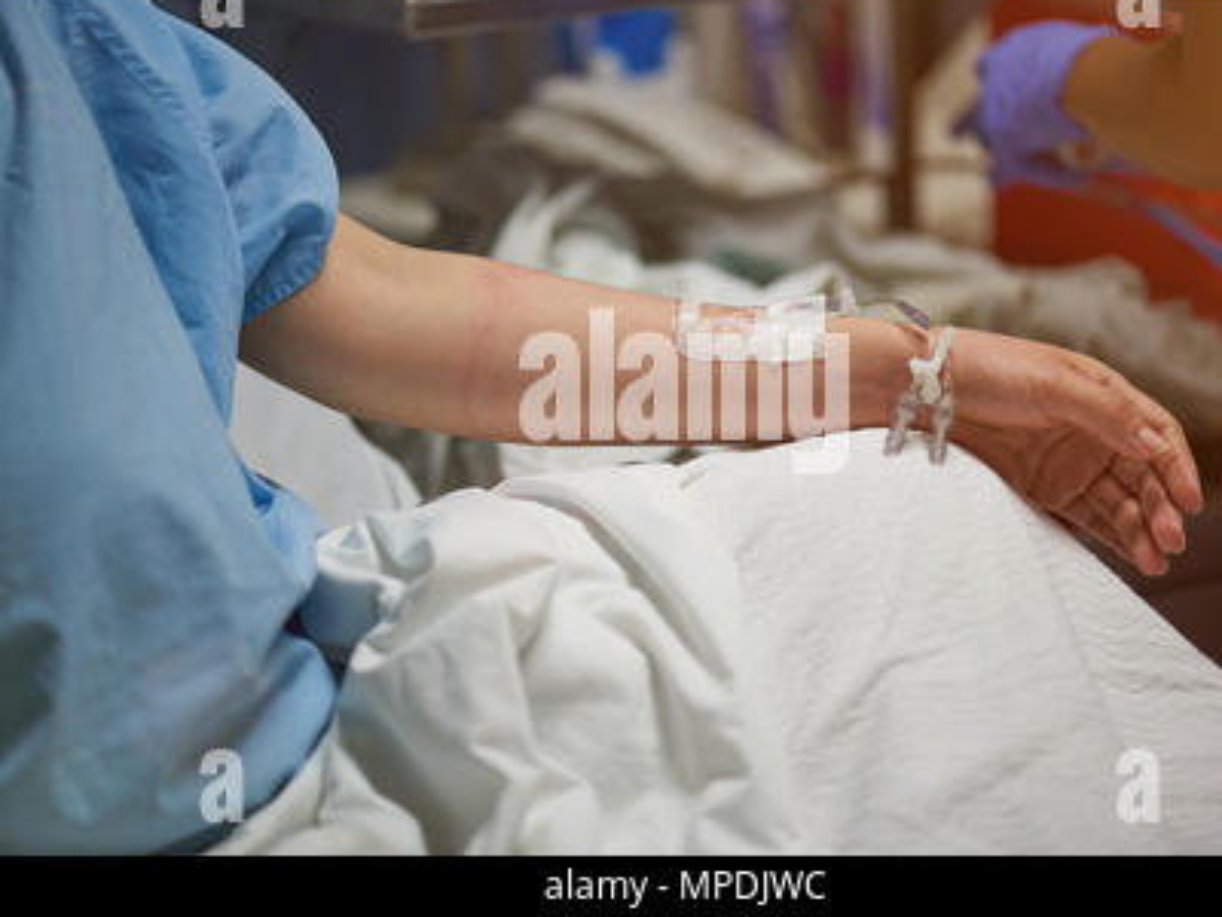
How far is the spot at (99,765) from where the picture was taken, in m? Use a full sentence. From the viewpoint of this photo, the spot at (99,765) is 1.040 metres away.
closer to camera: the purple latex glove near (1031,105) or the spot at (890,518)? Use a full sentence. Looking at the purple latex glove near (1031,105) and the spot at (890,518), what sits nearer the lens is the spot at (890,518).
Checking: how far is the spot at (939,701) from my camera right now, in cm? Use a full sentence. The spot at (939,701) sits 109.1 centimetres from the camera.
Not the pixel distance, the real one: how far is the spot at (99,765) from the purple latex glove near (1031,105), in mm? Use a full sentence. The direct distance between the spot at (99,765) and the purple latex glove near (1031,105) works out to 747 millimetres.
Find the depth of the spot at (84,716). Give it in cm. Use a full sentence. The camera is separated from the spot at (84,716) by 103.6 centimetres.
